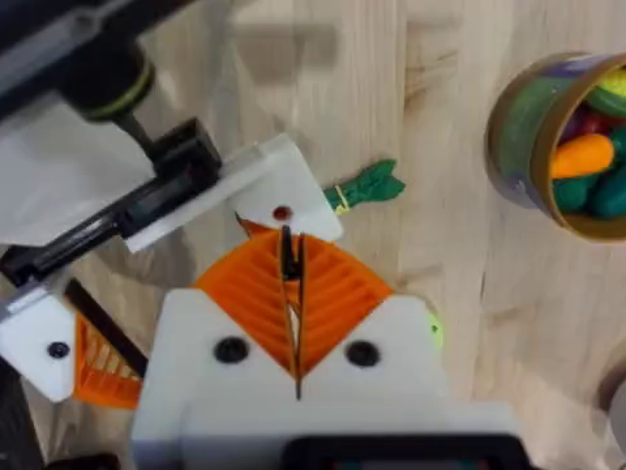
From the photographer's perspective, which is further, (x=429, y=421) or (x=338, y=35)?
(x=338, y=35)

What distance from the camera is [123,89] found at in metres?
0.090

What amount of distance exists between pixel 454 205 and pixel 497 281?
101mm

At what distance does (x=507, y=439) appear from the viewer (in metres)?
0.103

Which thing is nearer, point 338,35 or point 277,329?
point 277,329

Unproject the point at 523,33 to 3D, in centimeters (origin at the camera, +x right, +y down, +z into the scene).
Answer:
(17.5, -16.8, 40.5)

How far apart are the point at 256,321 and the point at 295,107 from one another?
26.4 centimetres

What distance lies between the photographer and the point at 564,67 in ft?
1.229

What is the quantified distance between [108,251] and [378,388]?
325 millimetres

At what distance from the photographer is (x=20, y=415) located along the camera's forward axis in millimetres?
1372

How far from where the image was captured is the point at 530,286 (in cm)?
50.2

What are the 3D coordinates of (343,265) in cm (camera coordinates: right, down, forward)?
(1.1, 1.1, 17.6)

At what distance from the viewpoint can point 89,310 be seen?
0.233 meters

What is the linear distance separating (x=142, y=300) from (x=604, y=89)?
1.318 feet

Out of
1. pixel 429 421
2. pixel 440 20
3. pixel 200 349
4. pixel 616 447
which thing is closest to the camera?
pixel 429 421

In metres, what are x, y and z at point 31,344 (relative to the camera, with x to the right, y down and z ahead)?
(-0.134, 0.052, 0.221)

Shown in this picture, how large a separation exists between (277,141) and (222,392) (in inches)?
4.83

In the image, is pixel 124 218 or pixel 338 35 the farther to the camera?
pixel 338 35

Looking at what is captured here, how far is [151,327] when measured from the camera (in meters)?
0.429

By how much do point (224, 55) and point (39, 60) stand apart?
12.02 inches

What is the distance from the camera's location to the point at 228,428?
0.361 ft

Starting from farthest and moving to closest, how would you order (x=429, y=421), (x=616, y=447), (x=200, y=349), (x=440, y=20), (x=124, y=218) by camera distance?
(x=616, y=447) → (x=440, y=20) → (x=124, y=218) → (x=200, y=349) → (x=429, y=421)

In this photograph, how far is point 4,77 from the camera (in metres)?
0.072
